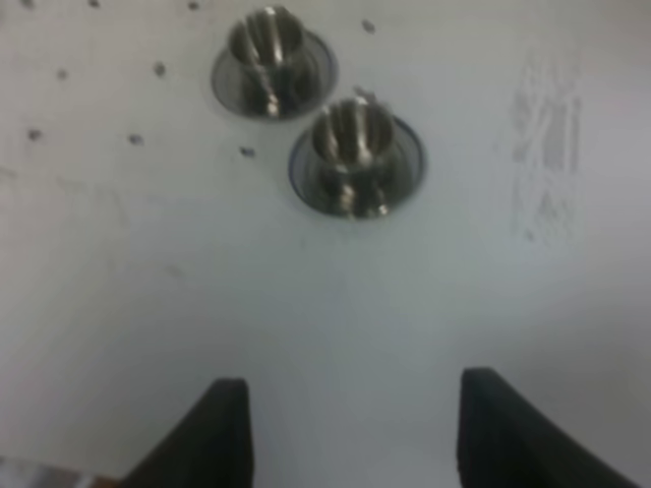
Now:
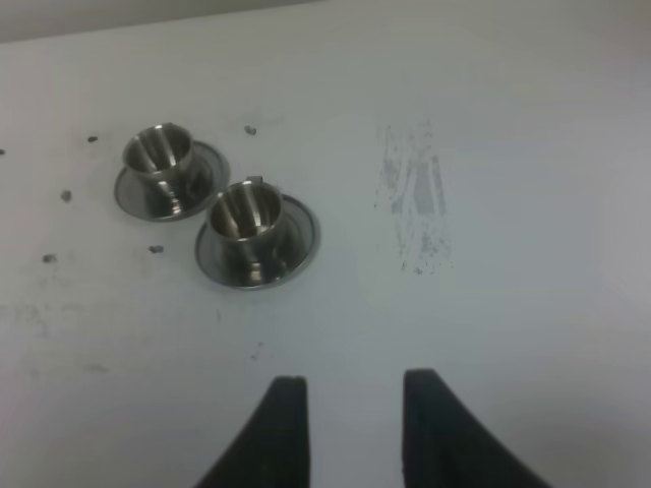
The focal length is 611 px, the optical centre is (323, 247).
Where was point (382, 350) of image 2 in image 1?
[474, 319]
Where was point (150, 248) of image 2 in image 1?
[240, 149]
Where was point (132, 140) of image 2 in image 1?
[239, 23]
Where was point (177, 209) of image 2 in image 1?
[274, 108]
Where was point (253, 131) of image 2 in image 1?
[371, 28]
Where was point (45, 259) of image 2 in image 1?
[131, 139]
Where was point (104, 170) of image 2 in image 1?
[202, 46]
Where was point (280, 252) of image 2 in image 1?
[380, 183]
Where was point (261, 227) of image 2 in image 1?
[365, 150]
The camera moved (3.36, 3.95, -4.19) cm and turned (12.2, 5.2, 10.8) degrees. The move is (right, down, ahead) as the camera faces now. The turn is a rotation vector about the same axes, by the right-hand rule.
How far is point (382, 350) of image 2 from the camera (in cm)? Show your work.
In image 1: (474, 319)
Lens distortion: small
With the camera's turn undone = (474, 319) rotated by (-12.2, -5.2, -10.8) degrees = (445, 427)
Disparity in y = 427 - 350 = 77 px
Pixels from centre = 427 - 247 = 180 px
Depth = (focal length × move down - pixels from centre × move ahead) / disparity = (611 × 3.95 - 180 × (-4.19)) / 77 = (2413.45 - (-754.2)) / 77 = 3167.65 / 77 = 41.1 cm
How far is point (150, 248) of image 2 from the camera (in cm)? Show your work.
In image 1: (240, 149)
Lens distortion: small
With the camera's turn undone = (240, 149) rotated by (-12.2, -5.2, -10.8) degrees = (179, 301)
Disparity in y = 301 - 248 = 53 px
Pixels from centre = 301 - 247 = 54 px
Depth = (focal length × move down - pixels from centre × move ahead) / disparity = (611 × 3.95 - 54 × (-4.19)) / 53 = (2413.45 - (-226.26)) / 53 = 2639.71 / 53 = 49.8 cm
